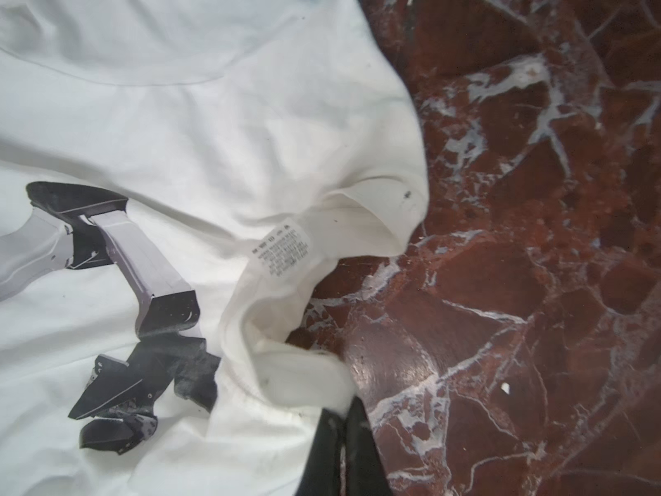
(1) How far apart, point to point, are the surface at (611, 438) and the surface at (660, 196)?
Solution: 15.8 centimeters.
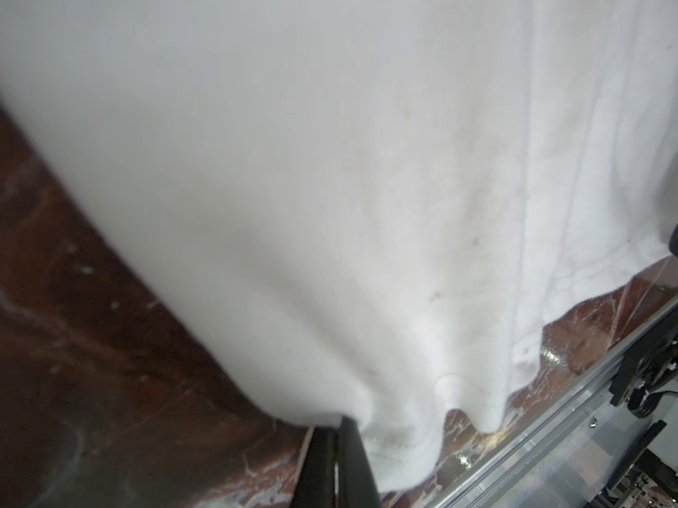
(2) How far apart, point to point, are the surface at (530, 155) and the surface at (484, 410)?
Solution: 9.6 centimeters.
